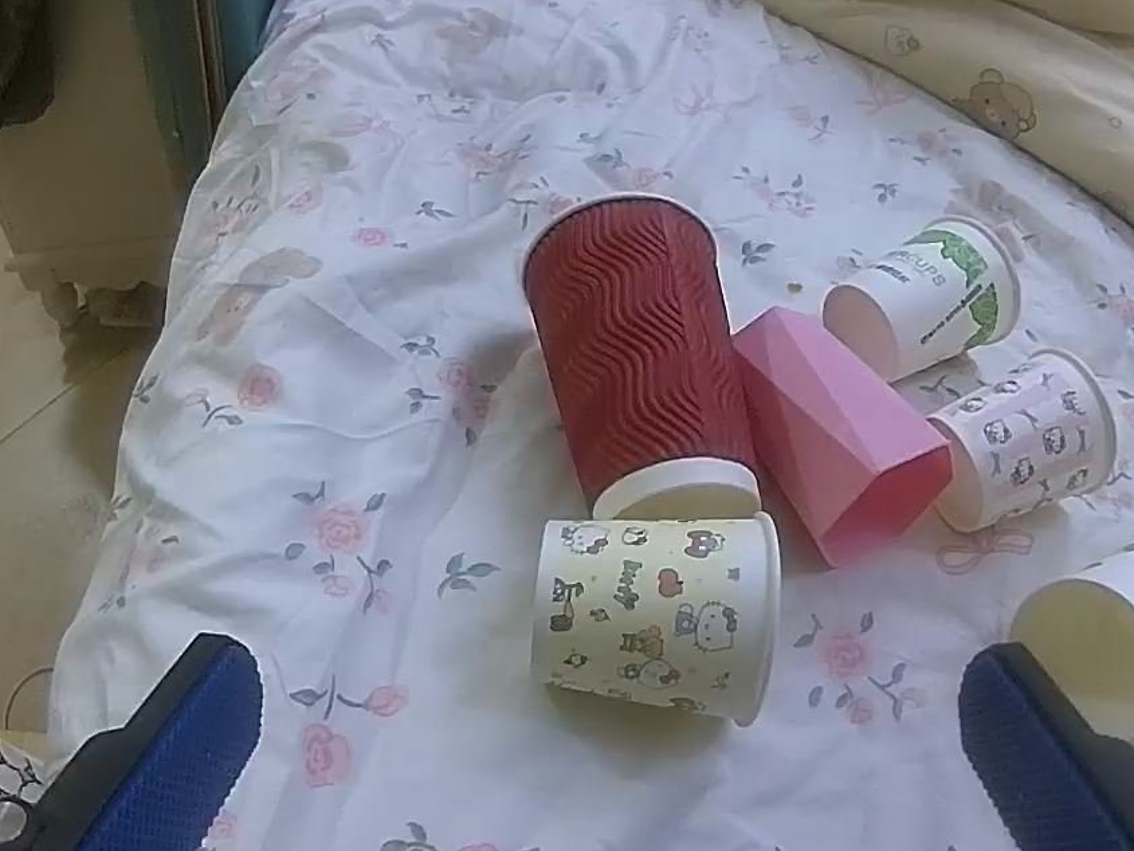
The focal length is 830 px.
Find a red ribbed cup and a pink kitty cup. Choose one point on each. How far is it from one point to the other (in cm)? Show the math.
Red ribbed cup: pixel (620, 277), depth ≈ 30.4 cm
Pink kitty cup: pixel (1031, 435), depth ≈ 30.4 cm
Gap in the image plane ≈ 17.7 cm
Depth gap = 30.4 - 30.4 = 0.0 cm
Distance = √(gap in the image plane² + depth gap²) = √(17.7² + 0.0²) = 17.7 cm
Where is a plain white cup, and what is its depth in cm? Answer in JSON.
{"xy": [1113, 628], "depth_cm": 24.5}
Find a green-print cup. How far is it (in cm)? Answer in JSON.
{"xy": [941, 295], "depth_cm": 35.2}
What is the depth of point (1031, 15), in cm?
54.1
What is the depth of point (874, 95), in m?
0.577
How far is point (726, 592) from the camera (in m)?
0.231
